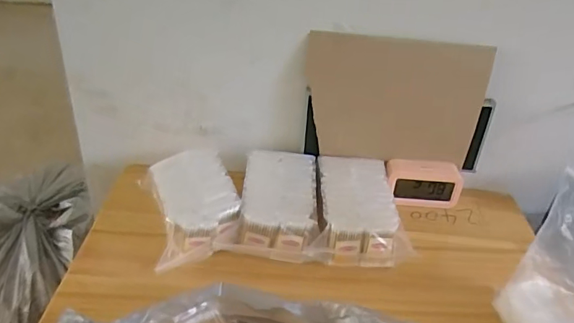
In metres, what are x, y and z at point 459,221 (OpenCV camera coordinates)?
(0.321, 0.111, 0.892)

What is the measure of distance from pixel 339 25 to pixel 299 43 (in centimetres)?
7.5

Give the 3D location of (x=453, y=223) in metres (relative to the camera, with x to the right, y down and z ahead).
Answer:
(0.308, 0.114, 0.889)

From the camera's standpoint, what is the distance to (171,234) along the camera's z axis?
73.7 cm

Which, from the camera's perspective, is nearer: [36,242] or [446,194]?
[446,194]

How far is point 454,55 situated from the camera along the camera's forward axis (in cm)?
79.6

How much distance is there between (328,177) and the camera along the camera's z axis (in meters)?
0.847

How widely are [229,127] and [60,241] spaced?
495mm

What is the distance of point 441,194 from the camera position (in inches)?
35.24

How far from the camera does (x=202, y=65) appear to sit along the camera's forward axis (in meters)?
0.860

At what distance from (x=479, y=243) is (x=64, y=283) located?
27.27 inches

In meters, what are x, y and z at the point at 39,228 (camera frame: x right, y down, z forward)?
(-0.559, 0.150, 1.082)

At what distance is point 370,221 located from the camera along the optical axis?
2.513 ft

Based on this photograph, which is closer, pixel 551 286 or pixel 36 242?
pixel 551 286

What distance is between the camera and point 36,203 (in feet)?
3.711

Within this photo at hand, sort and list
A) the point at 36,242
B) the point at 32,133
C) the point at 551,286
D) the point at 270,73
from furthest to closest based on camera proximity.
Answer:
the point at 32,133, the point at 36,242, the point at 270,73, the point at 551,286

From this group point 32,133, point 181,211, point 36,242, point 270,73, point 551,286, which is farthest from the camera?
point 32,133

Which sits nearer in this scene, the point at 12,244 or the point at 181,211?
the point at 181,211

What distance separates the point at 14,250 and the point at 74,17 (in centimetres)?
57.1

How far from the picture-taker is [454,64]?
2.634 ft

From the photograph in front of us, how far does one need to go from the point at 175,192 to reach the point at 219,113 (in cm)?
18.5

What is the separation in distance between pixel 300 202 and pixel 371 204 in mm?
116

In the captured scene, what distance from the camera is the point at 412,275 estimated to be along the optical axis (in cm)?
77.9
